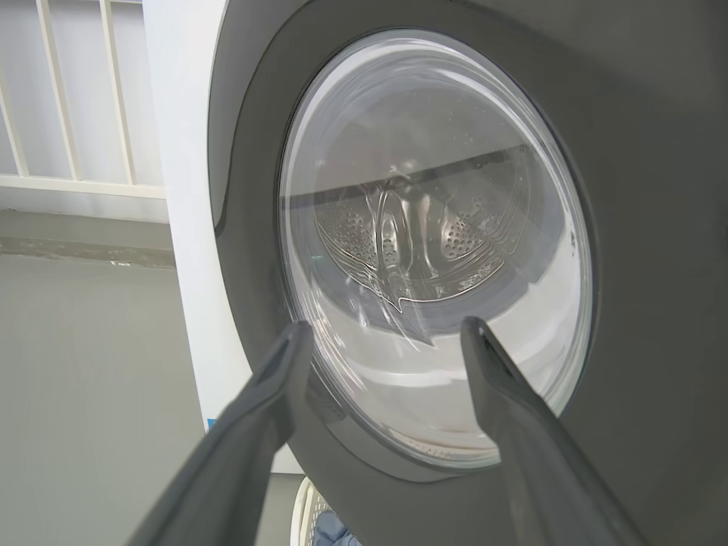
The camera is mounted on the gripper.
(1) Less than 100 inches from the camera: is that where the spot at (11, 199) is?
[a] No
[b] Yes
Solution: [b]
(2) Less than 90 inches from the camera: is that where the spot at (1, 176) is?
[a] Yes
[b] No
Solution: [a]
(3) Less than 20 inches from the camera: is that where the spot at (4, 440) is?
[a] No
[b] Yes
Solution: [a]
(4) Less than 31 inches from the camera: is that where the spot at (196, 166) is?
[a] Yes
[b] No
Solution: [a]
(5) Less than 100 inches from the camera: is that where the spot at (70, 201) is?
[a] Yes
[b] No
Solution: [a]
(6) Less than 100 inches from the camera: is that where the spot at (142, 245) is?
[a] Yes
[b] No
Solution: [a]
